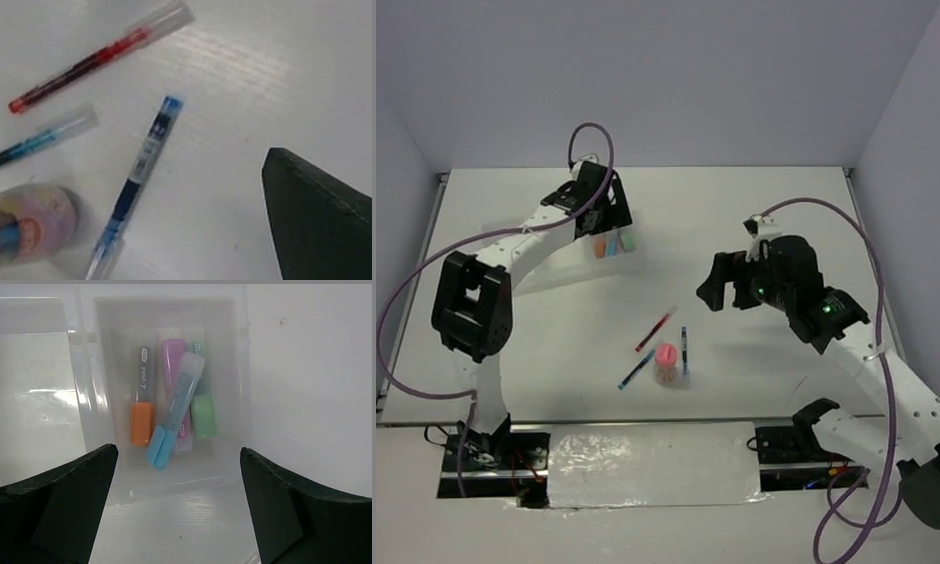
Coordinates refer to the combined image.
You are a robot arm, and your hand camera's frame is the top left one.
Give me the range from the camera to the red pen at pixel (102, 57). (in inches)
~13.8in
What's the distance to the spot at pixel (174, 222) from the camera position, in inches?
~13.4in
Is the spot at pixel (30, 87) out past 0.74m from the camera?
no
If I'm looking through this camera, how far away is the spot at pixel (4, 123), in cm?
~37.6cm
